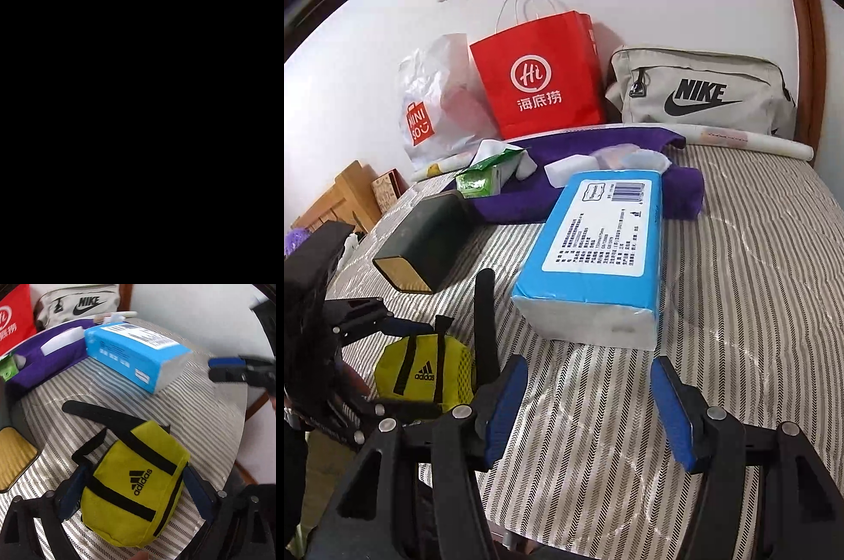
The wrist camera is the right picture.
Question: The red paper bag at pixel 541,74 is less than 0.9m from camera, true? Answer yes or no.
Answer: Yes.

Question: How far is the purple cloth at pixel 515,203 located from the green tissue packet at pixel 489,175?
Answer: About 0.078m, straight-line.

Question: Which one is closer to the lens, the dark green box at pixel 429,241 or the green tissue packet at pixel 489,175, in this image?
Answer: The dark green box sits closer.

